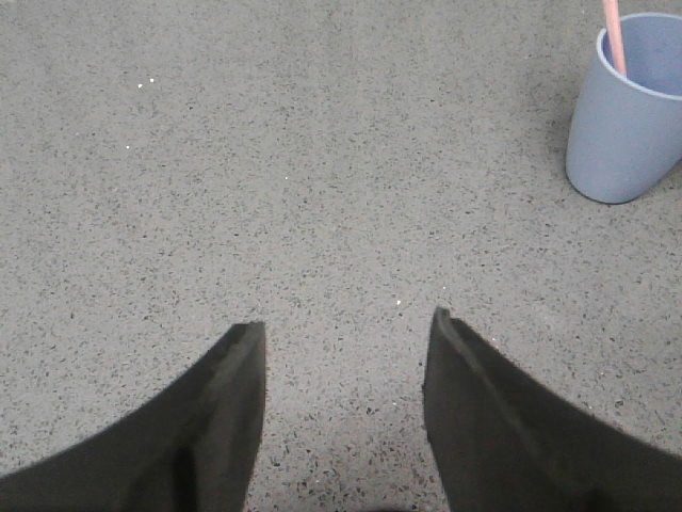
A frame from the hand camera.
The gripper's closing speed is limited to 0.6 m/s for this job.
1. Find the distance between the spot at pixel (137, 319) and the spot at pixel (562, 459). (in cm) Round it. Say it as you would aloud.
thirty-one centimetres
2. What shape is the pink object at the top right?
It is long, thin and straight, like a stick.
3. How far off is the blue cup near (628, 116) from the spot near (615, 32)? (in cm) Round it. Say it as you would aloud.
five centimetres
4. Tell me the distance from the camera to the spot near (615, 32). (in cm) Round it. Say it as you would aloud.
thirty centimetres
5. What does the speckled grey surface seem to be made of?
It looks like stone, perhaps granite or a similar composite.
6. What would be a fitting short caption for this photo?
Gripper over a speckled countertop
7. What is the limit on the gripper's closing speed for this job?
The closing speed is limited to 0.6 m/s.
